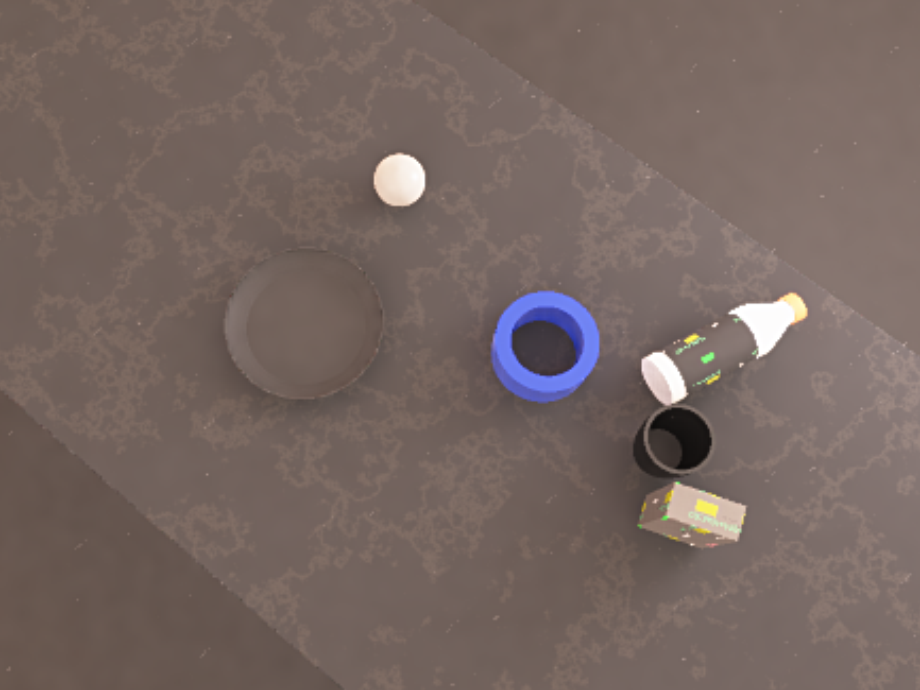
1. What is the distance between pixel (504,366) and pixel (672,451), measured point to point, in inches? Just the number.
8
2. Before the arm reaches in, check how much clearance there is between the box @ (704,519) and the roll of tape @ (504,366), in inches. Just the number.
5
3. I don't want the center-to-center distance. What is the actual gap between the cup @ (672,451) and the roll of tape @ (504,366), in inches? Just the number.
3
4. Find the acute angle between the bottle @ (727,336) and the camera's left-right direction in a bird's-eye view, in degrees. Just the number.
29
